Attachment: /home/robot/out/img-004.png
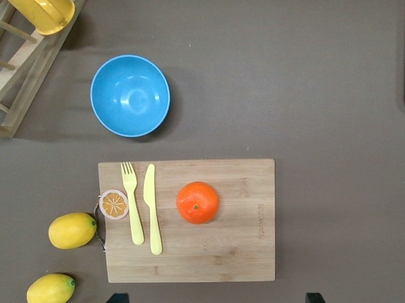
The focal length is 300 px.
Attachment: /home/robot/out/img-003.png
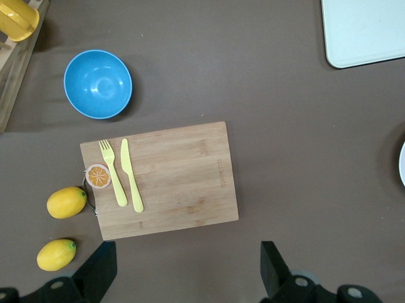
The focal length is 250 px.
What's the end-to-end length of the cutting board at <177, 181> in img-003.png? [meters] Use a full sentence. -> The overall length of the cutting board at <177, 181> in img-003.png works out to 0.338 meters.
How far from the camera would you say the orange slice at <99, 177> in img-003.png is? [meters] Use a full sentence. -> From where the picture was taken, the orange slice at <99, 177> in img-003.png is about 0.552 meters away.
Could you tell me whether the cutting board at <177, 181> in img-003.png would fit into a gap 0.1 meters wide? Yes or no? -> no
